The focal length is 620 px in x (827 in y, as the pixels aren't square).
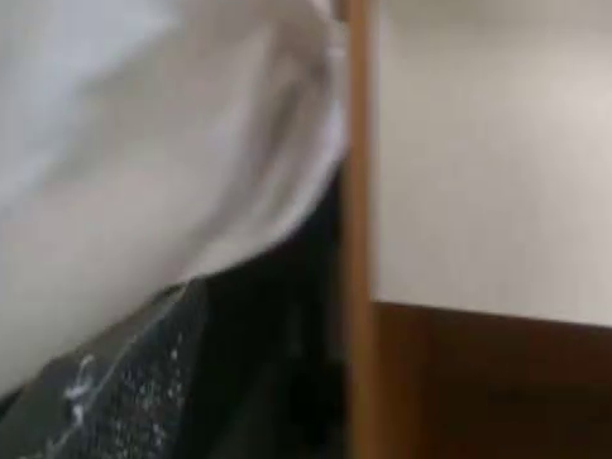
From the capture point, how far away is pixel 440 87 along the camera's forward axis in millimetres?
284

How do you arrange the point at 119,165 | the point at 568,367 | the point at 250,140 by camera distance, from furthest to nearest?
1. the point at 568,367
2. the point at 250,140
3. the point at 119,165

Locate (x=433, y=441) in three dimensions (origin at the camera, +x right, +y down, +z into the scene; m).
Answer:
(0.123, 0.154, 0.580)

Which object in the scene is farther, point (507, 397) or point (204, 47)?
point (507, 397)

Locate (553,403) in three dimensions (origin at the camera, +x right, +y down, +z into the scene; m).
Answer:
(0.257, 0.137, 0.610)

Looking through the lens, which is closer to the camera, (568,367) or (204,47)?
(204,47)

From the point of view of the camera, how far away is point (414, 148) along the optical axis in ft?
0.970

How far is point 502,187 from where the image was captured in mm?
287

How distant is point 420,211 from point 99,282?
0.148 metres

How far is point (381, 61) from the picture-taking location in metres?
0.290

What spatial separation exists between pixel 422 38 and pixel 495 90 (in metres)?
0.038

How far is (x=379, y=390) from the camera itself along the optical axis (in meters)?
0.353

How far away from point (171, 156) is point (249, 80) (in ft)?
0.215

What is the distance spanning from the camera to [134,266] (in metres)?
0.251

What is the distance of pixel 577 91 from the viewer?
26.4 cm

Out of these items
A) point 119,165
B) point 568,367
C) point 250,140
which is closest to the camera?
point 119,165

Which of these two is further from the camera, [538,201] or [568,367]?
[568,367]

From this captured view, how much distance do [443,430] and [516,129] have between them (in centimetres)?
36.7

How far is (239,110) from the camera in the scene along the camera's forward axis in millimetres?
311

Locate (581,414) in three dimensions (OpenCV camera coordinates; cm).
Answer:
(28.0, 14.2, 59.3)

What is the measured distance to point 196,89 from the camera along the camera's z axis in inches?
11.02

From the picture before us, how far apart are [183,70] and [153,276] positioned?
0.213ft

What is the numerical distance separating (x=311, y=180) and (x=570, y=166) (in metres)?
0.154
